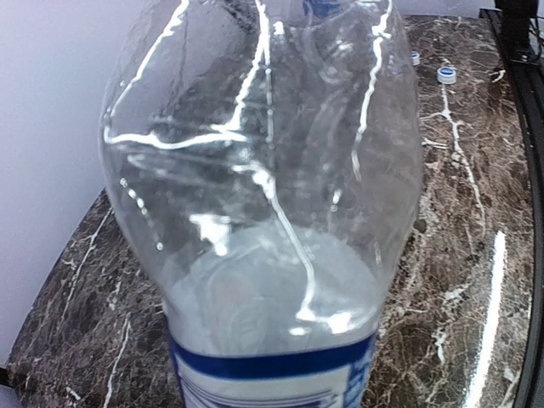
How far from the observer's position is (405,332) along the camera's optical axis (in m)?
0.216

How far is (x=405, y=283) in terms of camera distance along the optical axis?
24.1 centimetres

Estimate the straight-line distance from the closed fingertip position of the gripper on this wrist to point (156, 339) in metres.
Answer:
0.264

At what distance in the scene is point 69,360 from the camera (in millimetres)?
320

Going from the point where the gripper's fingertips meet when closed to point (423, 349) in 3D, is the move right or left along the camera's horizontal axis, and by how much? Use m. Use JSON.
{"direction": "right", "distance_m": 0.131}

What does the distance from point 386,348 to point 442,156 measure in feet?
0.749

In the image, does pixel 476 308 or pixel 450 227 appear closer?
pixel 476 308

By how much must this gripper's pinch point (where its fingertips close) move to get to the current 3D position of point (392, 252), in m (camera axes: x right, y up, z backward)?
(0.118, 0.010, -0.163)

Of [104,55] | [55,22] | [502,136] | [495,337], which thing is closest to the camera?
[495,337]

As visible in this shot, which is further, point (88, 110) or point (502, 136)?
point (88, 110)

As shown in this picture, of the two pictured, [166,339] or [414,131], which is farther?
[414,131]

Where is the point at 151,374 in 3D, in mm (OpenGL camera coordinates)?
(-127, -190, -273)

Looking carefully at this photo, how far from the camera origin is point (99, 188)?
565mm

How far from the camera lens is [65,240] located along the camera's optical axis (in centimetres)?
51.3

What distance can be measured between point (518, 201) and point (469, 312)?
0.138 meters

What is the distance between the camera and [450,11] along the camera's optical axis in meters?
0.542

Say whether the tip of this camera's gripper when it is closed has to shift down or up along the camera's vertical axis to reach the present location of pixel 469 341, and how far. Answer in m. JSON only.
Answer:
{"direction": "down", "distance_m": 0.061}

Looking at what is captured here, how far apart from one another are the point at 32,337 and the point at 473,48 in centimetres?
98.4

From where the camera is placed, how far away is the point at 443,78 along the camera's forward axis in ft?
1.213

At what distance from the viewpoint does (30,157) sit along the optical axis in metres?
0.427

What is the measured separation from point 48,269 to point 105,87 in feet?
1.338

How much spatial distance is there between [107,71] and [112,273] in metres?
0.432

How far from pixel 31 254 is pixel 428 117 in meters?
0.734

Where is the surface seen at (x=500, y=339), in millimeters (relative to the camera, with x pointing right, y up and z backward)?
(200, -114, -173)

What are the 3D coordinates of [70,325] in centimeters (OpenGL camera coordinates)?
(-30.5, -18.9, -36.0)

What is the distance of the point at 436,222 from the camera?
0.859ft

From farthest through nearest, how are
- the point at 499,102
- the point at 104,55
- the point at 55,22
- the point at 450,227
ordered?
1. the point at 104,55
2. the point at 55,22
3. the point at 499,102
4. the point at 450,227
